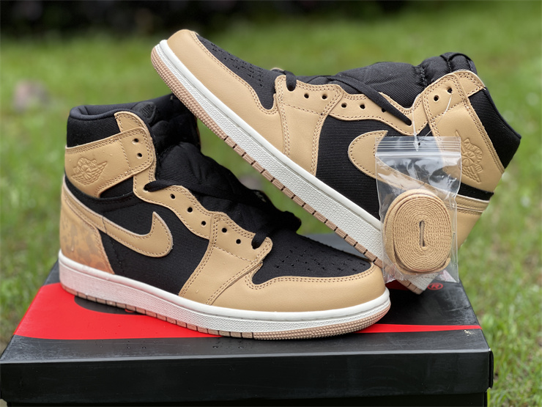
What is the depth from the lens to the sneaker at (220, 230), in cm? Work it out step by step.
Edge pixels: (60, 199), (389, 292)
Physical span parallel to the image plane ≈ 26.8 cm
Apparent span = √((389 - 60)² + (292 - 199)²) = 342 px
Focal length ≈ 1000 px
Distance = focal length · physical span / apparent span = 1000 · 26.8 / 342 = 78.4 cm
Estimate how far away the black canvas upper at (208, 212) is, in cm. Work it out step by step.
Edge pixels: (64, 173), (381, 277)
Physical span parallel to the image plane ≈ 26.1 cm
Apparent span = √((381 - 64)² + (277 - 173)²) = 334 px
Distance = focal length · physical span / apparent span = 1000 · 26.1 / 334 = 78.1 cm
